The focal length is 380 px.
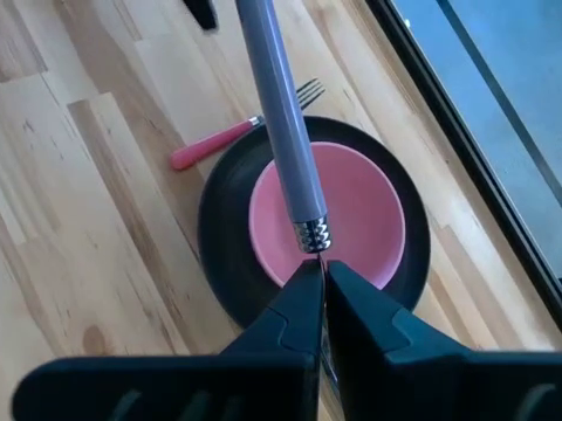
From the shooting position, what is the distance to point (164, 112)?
0.410 meters

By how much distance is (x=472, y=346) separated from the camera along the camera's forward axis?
44.0 centimetres

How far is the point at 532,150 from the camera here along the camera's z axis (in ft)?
5.829

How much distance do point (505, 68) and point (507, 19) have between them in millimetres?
329

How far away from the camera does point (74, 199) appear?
1.191 ft

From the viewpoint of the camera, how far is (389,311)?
73 mm

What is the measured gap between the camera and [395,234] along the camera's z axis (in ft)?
1.196

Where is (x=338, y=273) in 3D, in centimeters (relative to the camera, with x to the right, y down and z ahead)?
(1.5, 1.6, 9.5)

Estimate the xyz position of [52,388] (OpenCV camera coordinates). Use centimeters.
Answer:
(-2.2, 1.7, 3.6)

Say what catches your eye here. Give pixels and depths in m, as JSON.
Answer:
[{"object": "pink-handled fork", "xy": [216, 143], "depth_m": 0.411}, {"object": "purple-handled spoon", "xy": [278, 105], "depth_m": 0.107}, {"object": "pink bowl", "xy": [360, 211], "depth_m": 0.391}, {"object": "dark plate", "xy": [221, 222], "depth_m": 0.388}]

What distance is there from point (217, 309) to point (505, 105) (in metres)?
1.937

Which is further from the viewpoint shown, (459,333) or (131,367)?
(459,333)

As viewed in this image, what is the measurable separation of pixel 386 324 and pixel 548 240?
1979 mm

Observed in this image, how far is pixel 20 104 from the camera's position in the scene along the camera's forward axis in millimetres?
372

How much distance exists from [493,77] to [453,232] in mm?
1734

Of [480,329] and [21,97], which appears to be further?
[480,329]

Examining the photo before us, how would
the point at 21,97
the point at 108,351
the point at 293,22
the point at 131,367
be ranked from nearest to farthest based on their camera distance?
the point at 131,367 → the point at 108,351 → the point at 21,97 → the point at 293,22

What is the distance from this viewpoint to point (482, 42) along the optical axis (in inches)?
74.00
